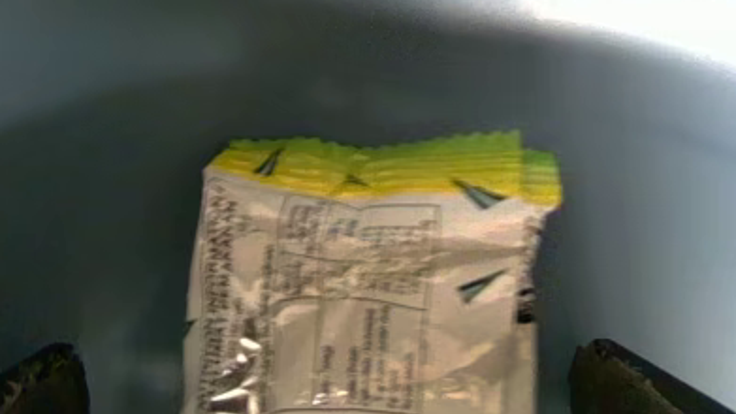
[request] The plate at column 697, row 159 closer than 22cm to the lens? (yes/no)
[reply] yes
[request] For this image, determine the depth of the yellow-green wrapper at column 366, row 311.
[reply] approximately 8.8cm
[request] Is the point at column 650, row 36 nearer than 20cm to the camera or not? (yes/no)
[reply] yes
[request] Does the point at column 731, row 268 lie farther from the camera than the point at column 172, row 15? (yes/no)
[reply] yes
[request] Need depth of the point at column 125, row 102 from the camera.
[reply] approximately 8.3cm
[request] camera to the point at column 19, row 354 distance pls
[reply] approximately 8.9cm
